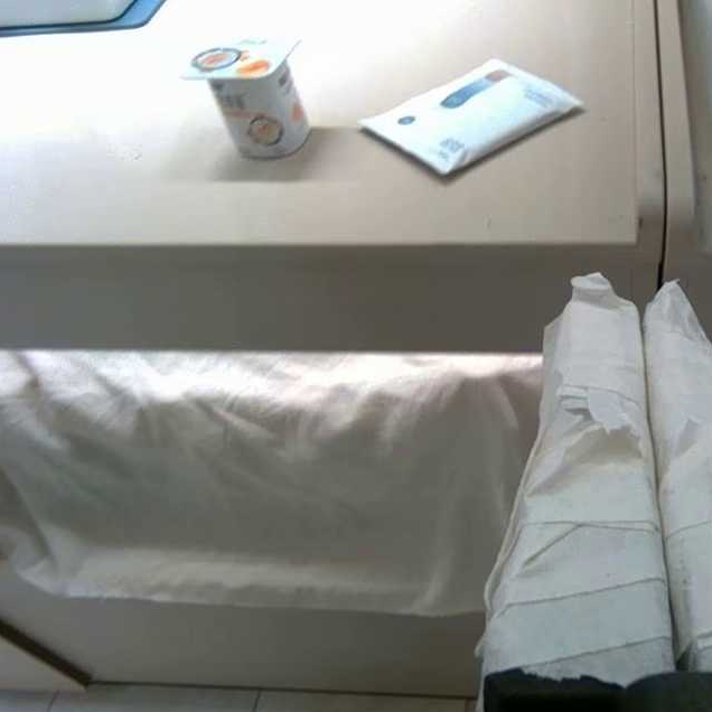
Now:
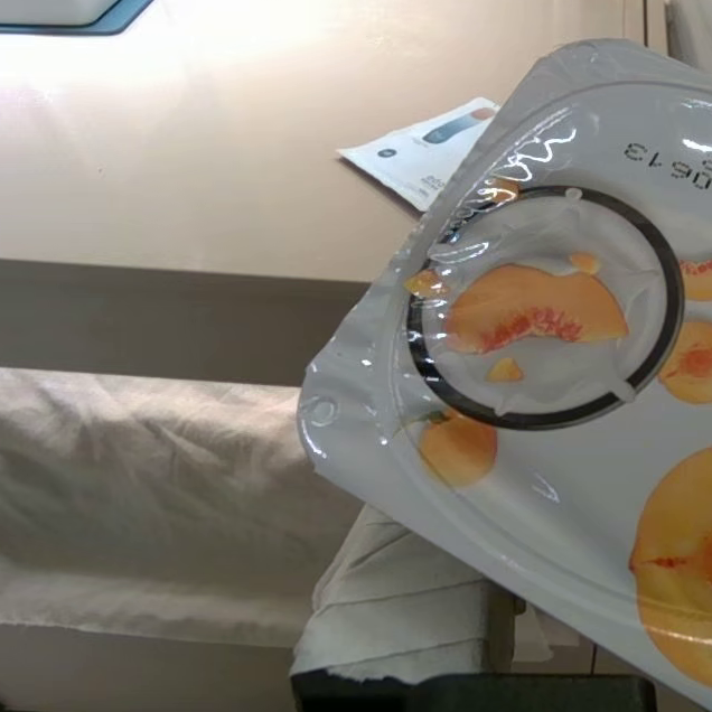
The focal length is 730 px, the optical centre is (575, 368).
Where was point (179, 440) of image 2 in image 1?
[230, 417]
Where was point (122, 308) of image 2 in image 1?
[168, 285]
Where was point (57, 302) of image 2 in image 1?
[109, 283]
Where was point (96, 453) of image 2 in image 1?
[154, 434]
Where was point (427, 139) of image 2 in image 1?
[444, 104]
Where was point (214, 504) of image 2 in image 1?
[267, 476]
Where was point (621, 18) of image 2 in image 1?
out of view
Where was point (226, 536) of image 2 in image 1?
[280, 506]
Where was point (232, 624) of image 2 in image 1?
[292, 588]
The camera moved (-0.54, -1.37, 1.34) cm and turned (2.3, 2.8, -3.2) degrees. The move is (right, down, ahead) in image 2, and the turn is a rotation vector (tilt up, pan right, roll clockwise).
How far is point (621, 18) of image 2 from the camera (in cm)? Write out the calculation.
In image 1: out of view, so can't triangulate
Depth ≈ 67.1 cm
